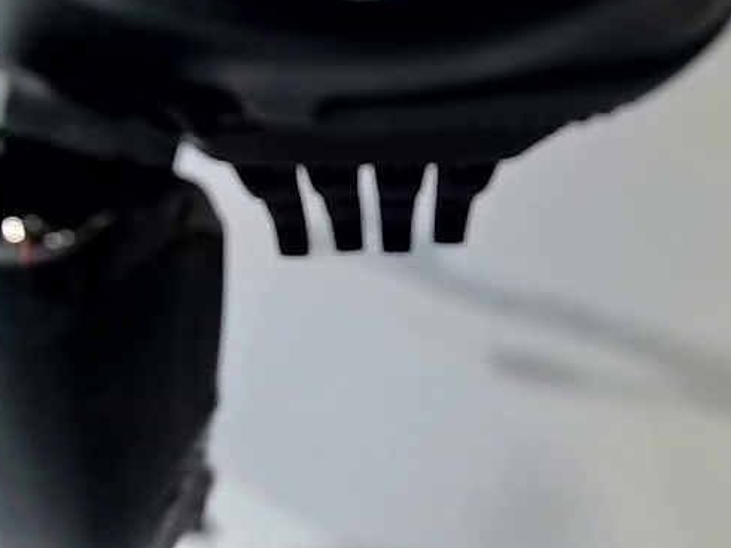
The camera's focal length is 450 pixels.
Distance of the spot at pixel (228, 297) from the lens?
About 61.0 cm.
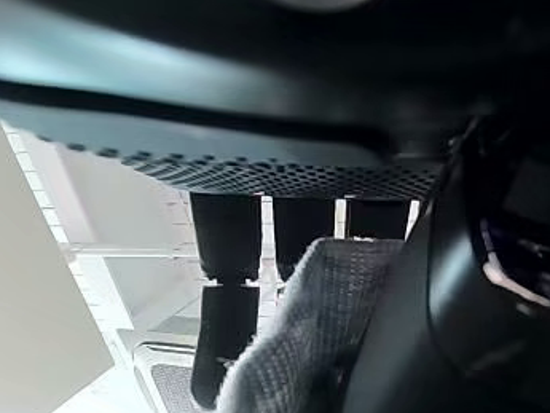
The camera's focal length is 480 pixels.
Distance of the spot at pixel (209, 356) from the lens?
About 13.5 cm.
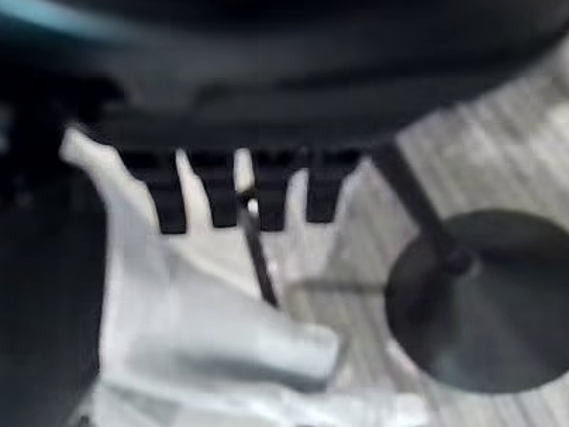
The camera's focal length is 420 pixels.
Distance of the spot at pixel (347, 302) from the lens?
About 74.8 cm.
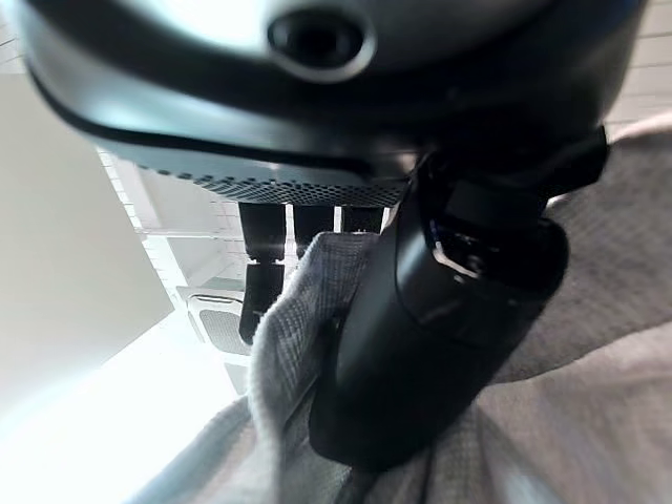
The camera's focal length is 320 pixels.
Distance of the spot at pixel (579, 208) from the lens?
About 9.5 cm.
